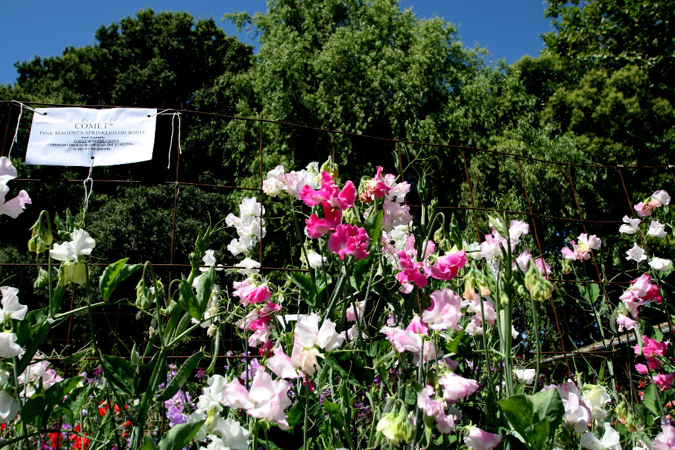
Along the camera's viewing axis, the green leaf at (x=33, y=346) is 56.4 centimetres out.
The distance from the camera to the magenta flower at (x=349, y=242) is 64.6 centimetres.
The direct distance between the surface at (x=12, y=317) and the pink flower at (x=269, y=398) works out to 26.9 centimetres.
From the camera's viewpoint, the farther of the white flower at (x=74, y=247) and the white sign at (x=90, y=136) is the white sign.
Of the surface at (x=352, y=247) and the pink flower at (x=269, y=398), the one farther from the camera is the surface at (x=352, y=247).
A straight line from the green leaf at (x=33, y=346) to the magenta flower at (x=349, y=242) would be 31.5 centimetres long.
